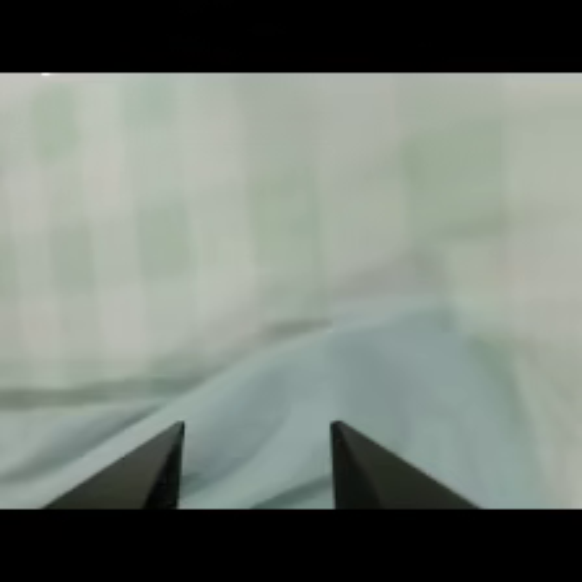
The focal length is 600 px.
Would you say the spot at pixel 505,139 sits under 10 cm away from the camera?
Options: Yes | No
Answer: No
